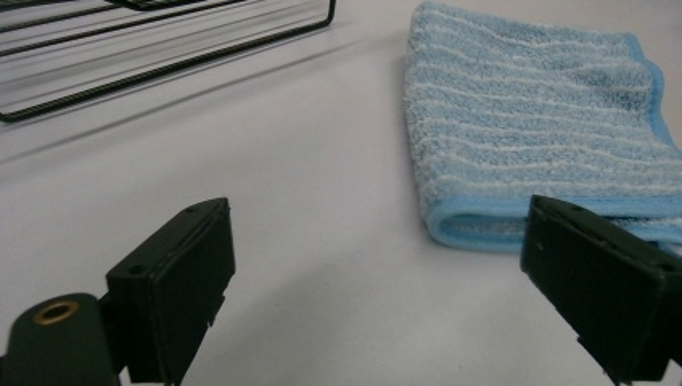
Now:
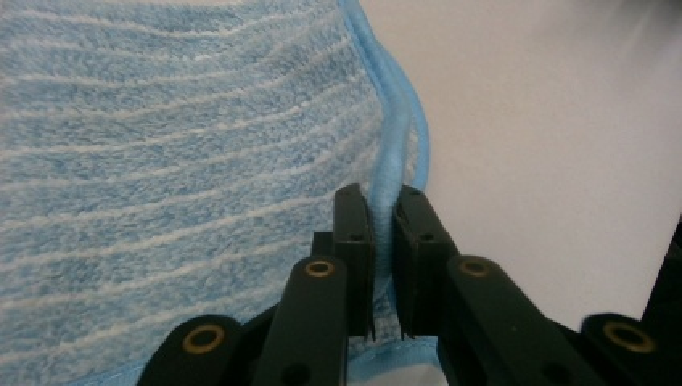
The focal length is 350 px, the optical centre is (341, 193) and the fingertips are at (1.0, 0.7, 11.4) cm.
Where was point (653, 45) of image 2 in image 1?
out of view
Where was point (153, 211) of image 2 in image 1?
[503, 133]
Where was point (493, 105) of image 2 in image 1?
out of view
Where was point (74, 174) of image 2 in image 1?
[454, 103]
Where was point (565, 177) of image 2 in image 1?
out of view
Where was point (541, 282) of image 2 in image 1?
out of view
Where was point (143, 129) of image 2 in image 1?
[488, 89]
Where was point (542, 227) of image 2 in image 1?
out of view
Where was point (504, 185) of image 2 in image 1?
out of view
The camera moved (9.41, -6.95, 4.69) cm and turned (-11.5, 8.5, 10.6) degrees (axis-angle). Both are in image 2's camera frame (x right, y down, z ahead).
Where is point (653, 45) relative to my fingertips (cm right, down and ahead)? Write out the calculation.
Match in image 1: out of view, so can't triangulate
Depth ≈ 23.1 cm
Right of the camera ≈ 20.8 cm
Down from the camera ≈ -9.8 cm
From the fingertips = (right, down, depth) − fingertips = (20.8, -9.8, 23.1) − (1.0, 0.7, 11.4) = (19.8, -10.5, 11.7) cm
Between the fingers? no
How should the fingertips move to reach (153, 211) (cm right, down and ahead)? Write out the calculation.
Match in image 1: (503, 133)
Lens distortion: small
With the camera's turn undone = (503, 133) rotated by (11.5, -8.5, -10.6) degrees = (432, 38)
Parallax in x = 432 − 153 = 279 px
Pixels from centre = 432 − 341 = 91 px
Depth = (focal length × move right − pixels from centre × move ahead) ÷ parallax = (350 × 9.41 − 91 × 4.69) ÷ 279 = (3293.5 − 426.79) ÷ 279 = 2866.71 ÷ 279 = 10.3 cm
Right of the camera = (x − centre x) × depth ÷ focal length = (153 − 341) × 10.3 ÷ 350 = -5.5 cm
Down from the camera = (y − centre y) × depth ÷ focal length = (211 − 193) × 10.3 ÷ 350 = 0.5 cm
From the fingertips = (right, down, depth) − fingertips = (-5.5, 0.5, 10.3) − (1.0, 0.7, 11.4) = (-6.5, -0.2, -1.1) cm
Between the fingers? no
